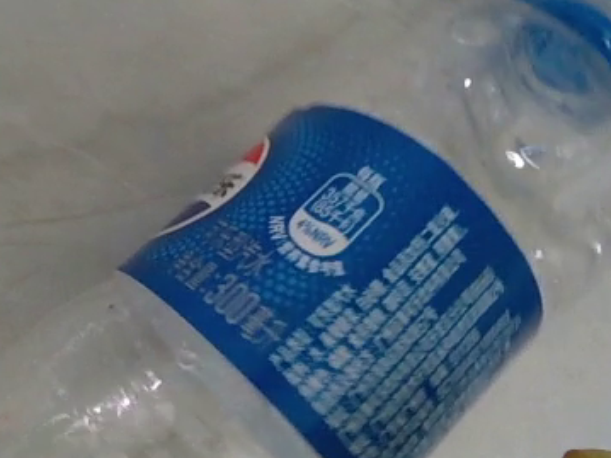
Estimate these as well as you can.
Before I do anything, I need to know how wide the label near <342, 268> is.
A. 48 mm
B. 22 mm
A. 48 mm

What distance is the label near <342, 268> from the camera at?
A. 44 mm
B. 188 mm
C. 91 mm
C. 91 mm

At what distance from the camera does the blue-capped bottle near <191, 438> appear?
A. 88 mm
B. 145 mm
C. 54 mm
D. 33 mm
A. 88 mm

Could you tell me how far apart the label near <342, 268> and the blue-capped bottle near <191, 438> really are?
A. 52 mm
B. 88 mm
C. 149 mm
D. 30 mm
D. 30 mm

